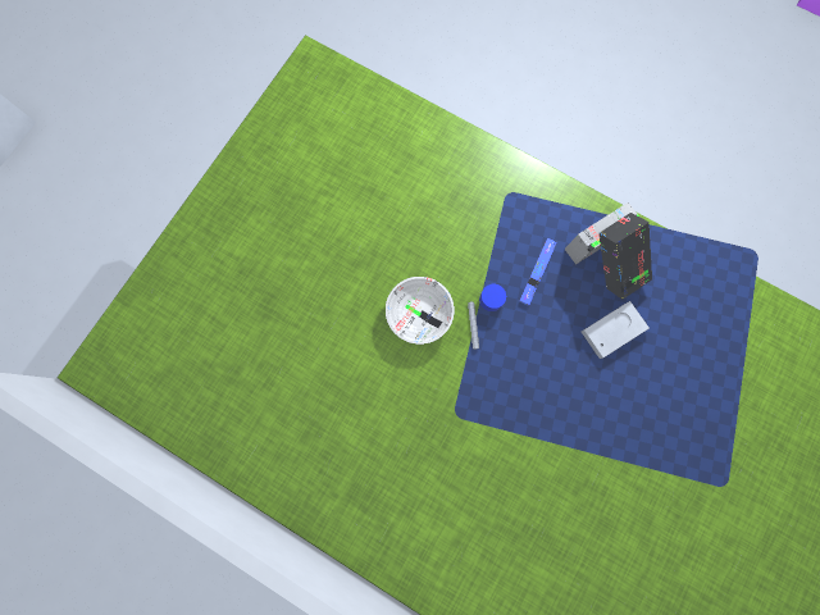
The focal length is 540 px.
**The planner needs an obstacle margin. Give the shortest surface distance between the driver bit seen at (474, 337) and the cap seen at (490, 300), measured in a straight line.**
9 millimeters

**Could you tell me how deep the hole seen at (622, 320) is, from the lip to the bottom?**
3 millimeters

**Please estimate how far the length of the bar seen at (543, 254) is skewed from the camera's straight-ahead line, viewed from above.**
26°

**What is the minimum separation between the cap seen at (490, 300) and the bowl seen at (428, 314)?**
44 millimeters

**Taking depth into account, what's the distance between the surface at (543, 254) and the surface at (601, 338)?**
158 millimeters

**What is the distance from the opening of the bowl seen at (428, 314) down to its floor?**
24 millimeters

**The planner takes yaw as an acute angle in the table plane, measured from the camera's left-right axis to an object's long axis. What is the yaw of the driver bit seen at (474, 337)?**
85°

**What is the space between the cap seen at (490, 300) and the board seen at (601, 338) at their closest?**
128 millimeters

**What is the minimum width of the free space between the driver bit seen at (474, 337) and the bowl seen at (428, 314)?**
31 millimeters

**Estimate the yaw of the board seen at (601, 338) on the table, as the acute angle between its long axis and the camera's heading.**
59°

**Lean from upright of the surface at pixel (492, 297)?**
89°

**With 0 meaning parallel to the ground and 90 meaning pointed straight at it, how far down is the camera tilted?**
78°

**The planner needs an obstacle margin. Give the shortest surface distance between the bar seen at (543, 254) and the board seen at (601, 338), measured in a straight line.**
90 millimeters

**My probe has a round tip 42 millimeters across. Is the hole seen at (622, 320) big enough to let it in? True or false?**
False

